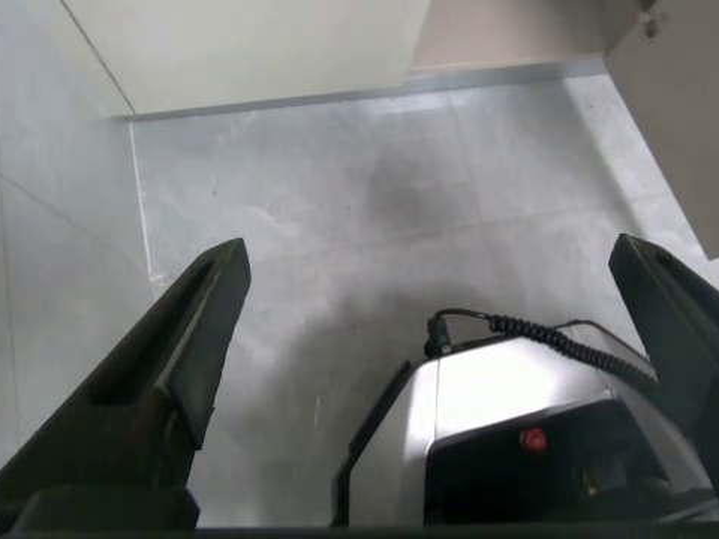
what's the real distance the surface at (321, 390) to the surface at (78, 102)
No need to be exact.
Approx. 0.49 m
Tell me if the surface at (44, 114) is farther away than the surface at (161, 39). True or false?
False
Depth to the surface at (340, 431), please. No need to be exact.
Approx. 0.75 m
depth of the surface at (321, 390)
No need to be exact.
Approx. 0.76 m
